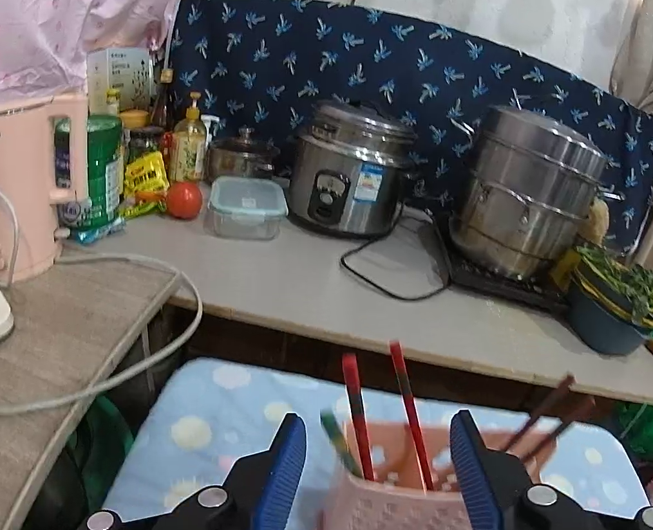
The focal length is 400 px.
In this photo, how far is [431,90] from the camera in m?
0.913

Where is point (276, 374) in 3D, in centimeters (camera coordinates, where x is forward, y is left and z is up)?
(50.2, 6.7, -14.1)

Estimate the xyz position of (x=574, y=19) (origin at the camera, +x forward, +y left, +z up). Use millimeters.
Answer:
(844, -691, 774)

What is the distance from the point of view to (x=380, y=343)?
54.3cm

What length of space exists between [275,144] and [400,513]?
3.279ft

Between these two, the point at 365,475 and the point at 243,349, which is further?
the point at 243,349

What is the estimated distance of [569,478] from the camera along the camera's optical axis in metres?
0.390

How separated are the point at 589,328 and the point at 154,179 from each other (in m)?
0.948

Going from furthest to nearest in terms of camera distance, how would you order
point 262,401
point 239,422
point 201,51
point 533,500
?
point 201,51 → point 262,401 → point 239,422 → point 533,500

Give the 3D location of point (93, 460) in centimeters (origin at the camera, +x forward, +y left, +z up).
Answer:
(51.0, 39.6, -30.0)

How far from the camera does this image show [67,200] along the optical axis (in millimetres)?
471

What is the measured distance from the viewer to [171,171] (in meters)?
0.867

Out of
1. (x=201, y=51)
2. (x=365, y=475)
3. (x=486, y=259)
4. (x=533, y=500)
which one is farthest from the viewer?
(x=201, y=51)

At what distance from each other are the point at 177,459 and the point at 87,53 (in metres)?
0.876

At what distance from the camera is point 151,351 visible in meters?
0.617

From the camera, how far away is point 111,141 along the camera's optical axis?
57.4 centimetres

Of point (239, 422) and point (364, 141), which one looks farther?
point (364, 141)

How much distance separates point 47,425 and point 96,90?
777 millimetres

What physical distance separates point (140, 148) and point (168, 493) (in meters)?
0.709

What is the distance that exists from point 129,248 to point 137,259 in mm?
100

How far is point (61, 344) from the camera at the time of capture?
0.369 m

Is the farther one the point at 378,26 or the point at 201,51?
the point at 201,51

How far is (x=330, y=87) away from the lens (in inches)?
37.54
